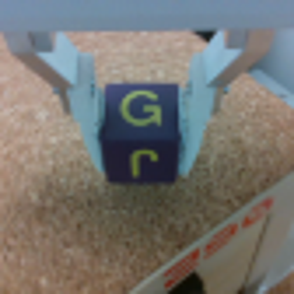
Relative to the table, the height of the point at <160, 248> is 0.00 m.
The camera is 0.18 m above the table.
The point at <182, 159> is 0.02 m above the table.
